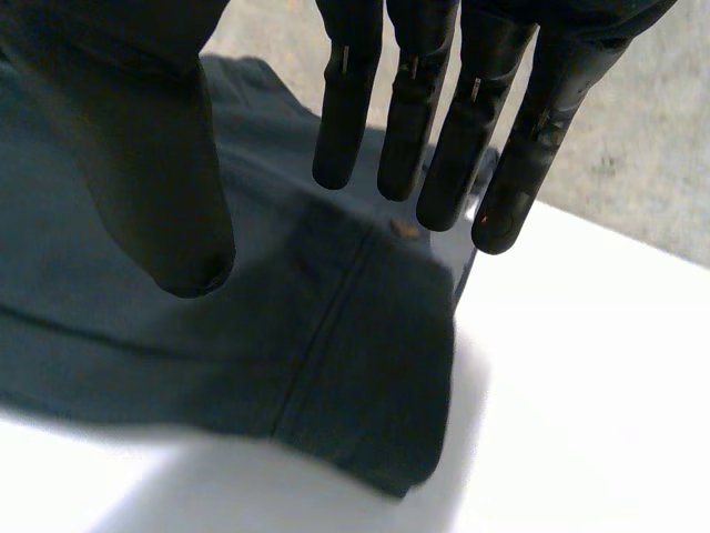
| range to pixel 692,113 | 49 cm |
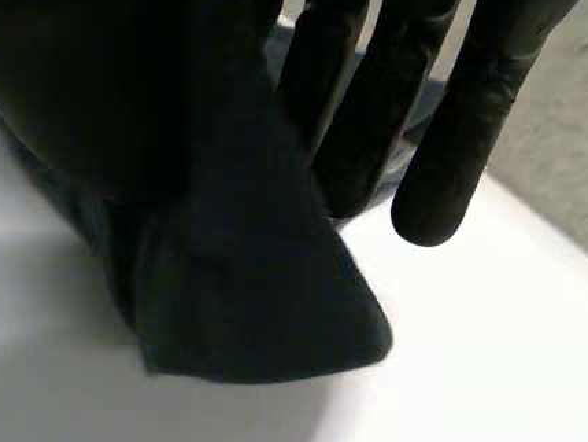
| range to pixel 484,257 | 32 cm |
